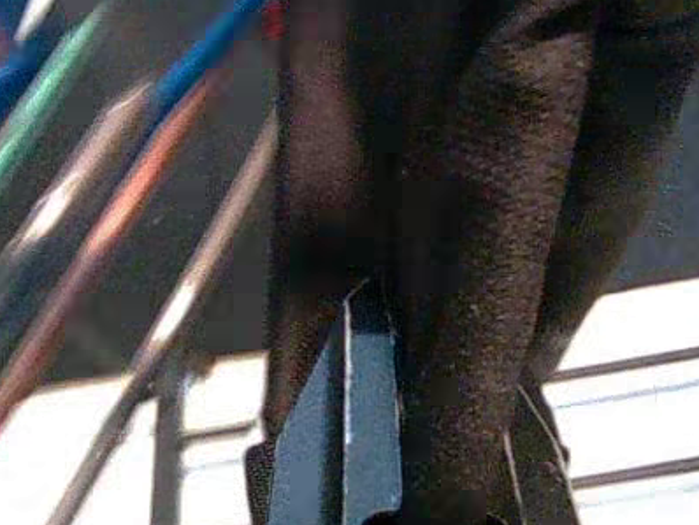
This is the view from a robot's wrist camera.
Operator: Figure out whether the point at (357, 155) or the point at (129, 388) is nearer the camera.
Robot: point at (357, 155)
Operator: From the camera, how far is the point at (564, 79), in inches? Number only.
Robot: 2.6
Operator: Distance from camera: which is greater, the point at (324, 139) or the point at (396, 420)?
Robot: point at (324, 139)
